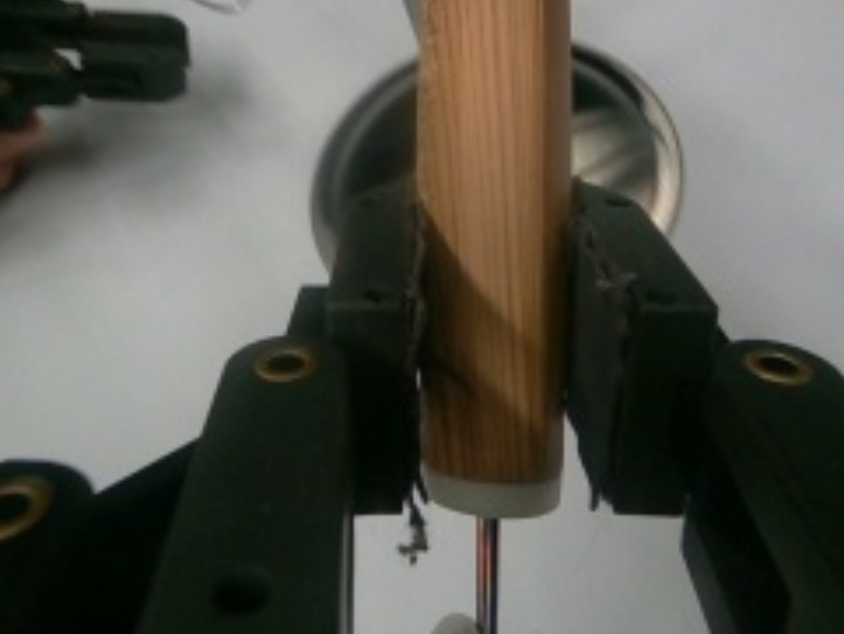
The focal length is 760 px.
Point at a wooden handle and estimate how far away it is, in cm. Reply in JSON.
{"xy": [488, 124], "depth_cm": 9.2}
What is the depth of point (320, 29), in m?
0.380
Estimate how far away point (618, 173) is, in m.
0.287
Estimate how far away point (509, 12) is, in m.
0.092
